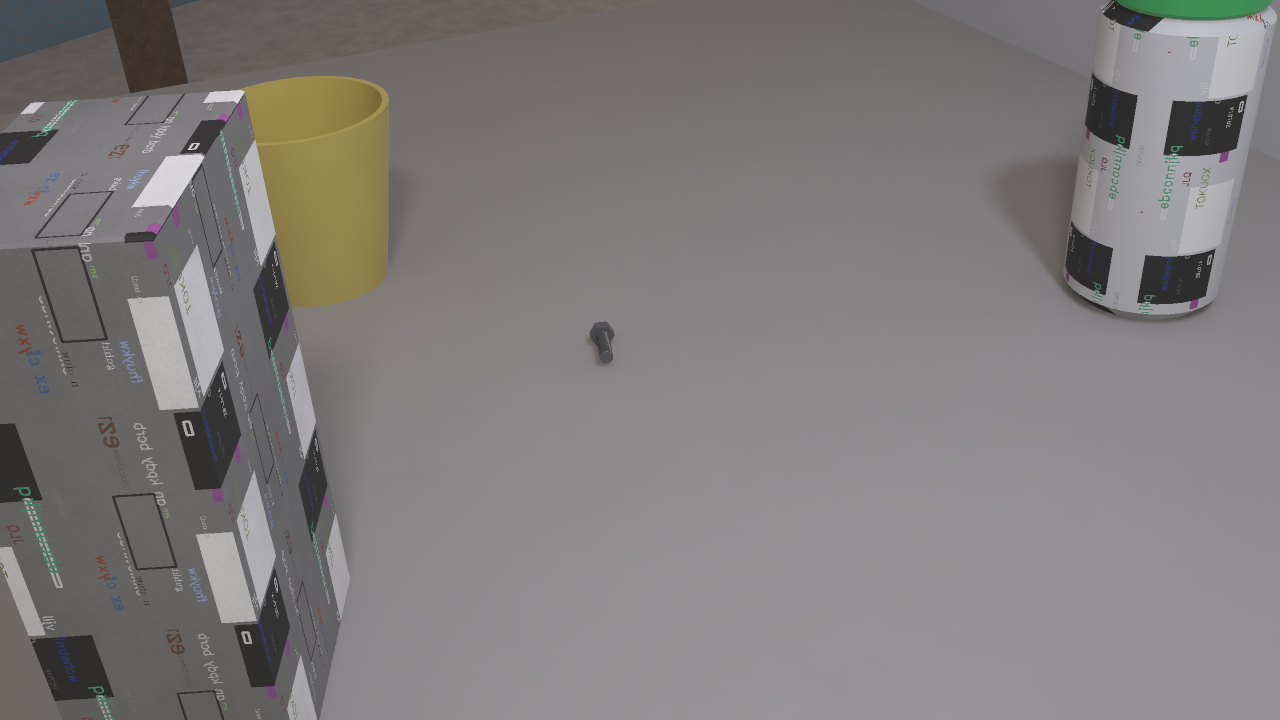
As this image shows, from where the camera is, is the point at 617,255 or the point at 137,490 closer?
the point at 137,490

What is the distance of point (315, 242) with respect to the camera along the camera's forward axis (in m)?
0.596

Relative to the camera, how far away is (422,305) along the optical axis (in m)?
0.614

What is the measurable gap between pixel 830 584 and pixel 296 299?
310 mm

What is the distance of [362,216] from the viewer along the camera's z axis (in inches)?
23.72

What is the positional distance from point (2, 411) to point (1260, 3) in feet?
1.515

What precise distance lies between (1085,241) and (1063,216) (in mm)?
99

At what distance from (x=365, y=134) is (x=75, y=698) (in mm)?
305

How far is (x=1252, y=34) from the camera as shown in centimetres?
50.2

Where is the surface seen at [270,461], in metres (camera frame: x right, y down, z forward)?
(-0.102, 0.028, 0.357)

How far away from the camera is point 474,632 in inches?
16.66

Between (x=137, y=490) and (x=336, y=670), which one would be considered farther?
(x=336, y=670)

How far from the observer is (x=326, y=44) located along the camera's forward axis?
3833mm

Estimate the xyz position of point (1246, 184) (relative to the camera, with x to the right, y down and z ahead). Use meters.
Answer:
(0.322, -0.093, 0.686)

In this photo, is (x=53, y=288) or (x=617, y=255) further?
(x=617, y=255)

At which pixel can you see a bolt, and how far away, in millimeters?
[603, 340], 564 millimeters

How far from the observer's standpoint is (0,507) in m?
0.312

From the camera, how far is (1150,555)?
0.440 m
